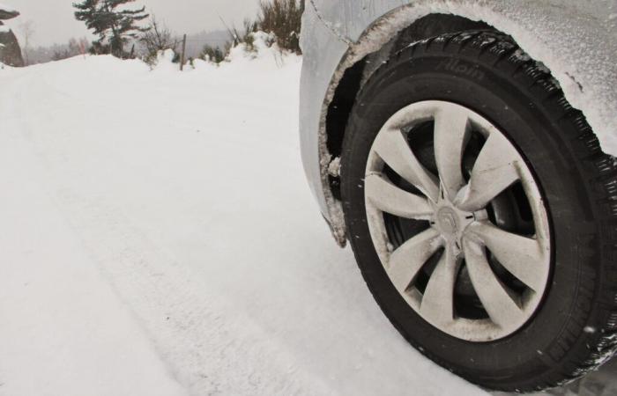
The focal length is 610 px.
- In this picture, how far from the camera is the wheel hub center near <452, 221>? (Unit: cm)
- 105.0 centimeters.
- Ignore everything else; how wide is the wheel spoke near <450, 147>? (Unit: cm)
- About 4.9 centimeters.
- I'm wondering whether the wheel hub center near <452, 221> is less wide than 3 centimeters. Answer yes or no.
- no
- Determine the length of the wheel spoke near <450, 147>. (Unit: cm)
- I make the wheel spoke near <450, 147> about 15.8 centimeters.
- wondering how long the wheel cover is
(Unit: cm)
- Approximately 42.8 centimeters.
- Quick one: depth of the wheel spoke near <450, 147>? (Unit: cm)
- Depth: 102.8 centimeters.
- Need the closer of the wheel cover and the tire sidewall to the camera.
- The tire sidewall sits closer.
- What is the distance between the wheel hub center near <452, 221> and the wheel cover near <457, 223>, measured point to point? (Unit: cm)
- 1.1 centimeters
